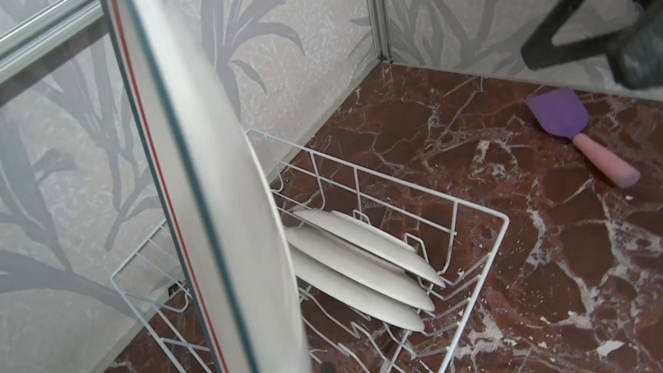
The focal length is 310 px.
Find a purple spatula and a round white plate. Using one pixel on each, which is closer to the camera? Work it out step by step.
Purple spatula: pixel (558, 108), depth ≈ 51.9 cm
Round white plate: pixel (385, 280), depth ≈ 29.3 cm
Depths: 29.3 < 51.9
Closer to the camera: round white plate
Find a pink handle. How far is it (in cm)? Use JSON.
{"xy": [607, 161], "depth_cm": 43.4}
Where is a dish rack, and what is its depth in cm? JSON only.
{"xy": [391, 363], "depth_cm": 38.5}
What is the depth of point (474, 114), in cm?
59.6
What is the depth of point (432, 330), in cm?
40.4
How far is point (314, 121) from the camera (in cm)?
76.6
